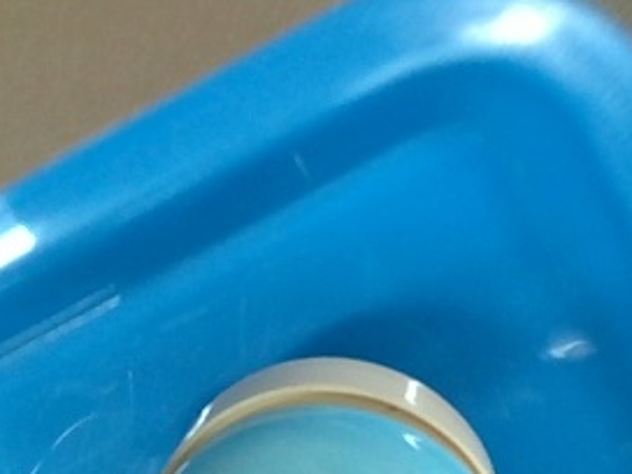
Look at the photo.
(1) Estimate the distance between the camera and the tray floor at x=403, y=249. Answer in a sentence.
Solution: The camera is separated from the tray floor at x=403, y=249 by 17 cm.
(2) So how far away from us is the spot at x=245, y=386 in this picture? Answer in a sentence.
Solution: The spot at x=245, y=386 is at a depth of 15 cm.
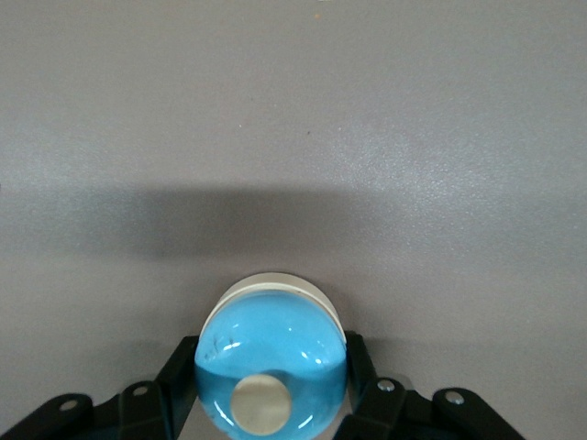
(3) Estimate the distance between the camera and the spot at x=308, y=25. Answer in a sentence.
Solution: The camera is separated from the spot at x=308, y=25 by 15 cm.
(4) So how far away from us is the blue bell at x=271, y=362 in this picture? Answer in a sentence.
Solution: The blue bell at x=271, y=362 is at a depth of 12 cm.
